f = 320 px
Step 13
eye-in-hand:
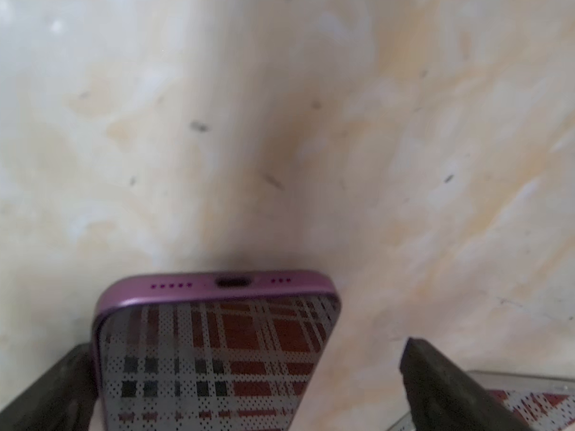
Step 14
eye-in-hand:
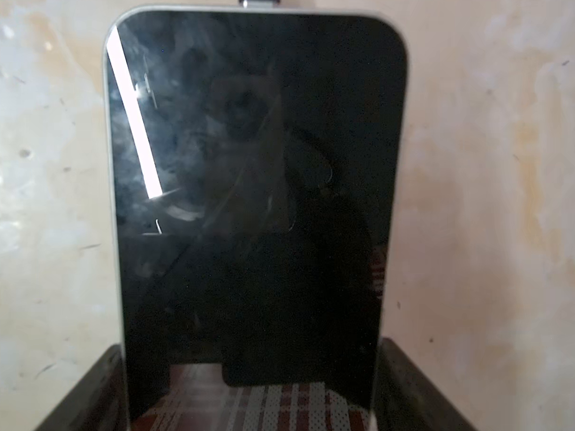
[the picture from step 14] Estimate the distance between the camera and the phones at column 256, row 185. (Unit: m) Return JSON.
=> {"estimate_m": 0.074}
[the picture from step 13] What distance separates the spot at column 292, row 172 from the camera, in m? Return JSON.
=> {"estimate_m": 0.083}
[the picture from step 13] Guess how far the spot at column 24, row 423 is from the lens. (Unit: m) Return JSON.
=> {"estimate_m": 0.063}
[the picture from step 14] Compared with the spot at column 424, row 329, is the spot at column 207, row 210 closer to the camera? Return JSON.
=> {"estimate": true}
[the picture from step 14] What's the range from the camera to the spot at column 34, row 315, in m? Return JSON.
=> {"estimate_m": 0.089}
